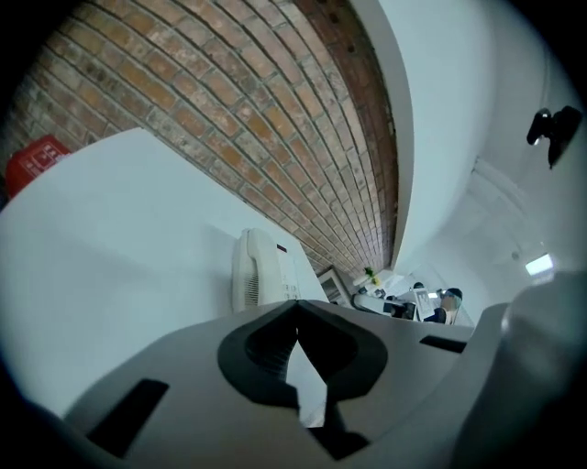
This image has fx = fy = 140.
Question: Which is the more faraway one, pixel (x=289, y=106) or pixel (x=401, y=229)?
Answer: Pixel (x=401, y=229) is more distant.

Question: Tell which is farther away: pixel (x=240, y=321) or pixel (x=182, y=280).
Answer: Pixel (x=182, y=280) is more distant.

Question: Report the depth value at pixel (x=345, y=170). (in cm) Round it.
Answer: I'd estimate 54 cm.

Question: What distance is pixel (x=191, y=294) from the camera at, in cm? Round it.
Answer: Somewhere near 16 cm.

Question: Please give distance of pixel (x=182, y=280) from pixel (x=289, y=106). (in cm) Round it.
Answer: I'd say 47 cm.

Question: What distance is pixel (x=206, y=262) from the camera at, in cm? Round it.
Answer: Depth: 21 cm.

